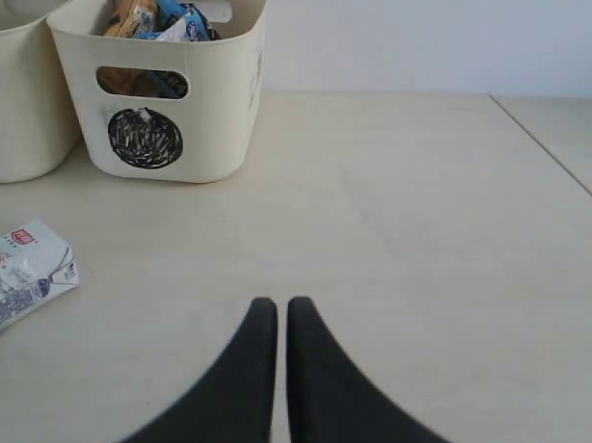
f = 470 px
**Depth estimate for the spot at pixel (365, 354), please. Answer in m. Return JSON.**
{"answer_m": 0.326}

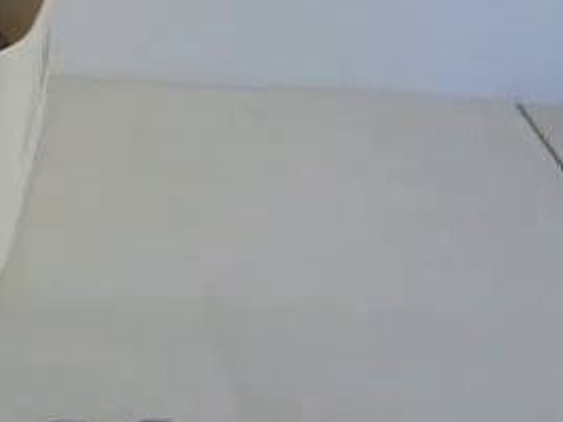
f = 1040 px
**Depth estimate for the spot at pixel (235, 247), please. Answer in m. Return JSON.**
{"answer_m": 0.580}

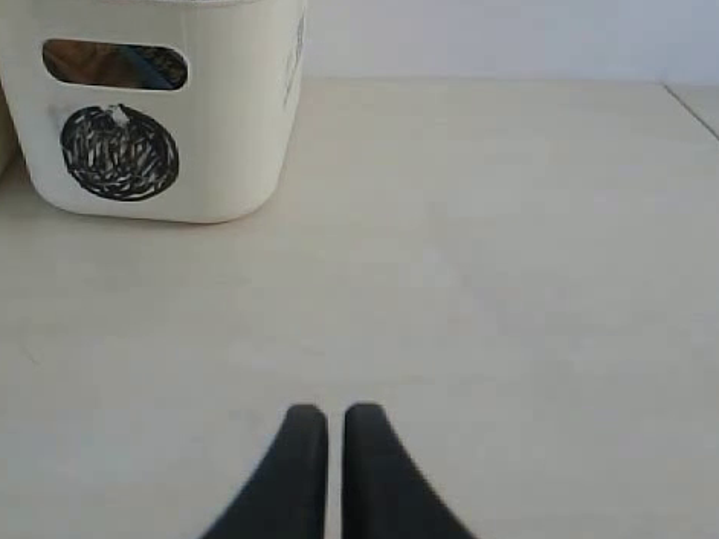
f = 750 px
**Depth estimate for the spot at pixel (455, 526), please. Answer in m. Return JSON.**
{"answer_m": 0.084}

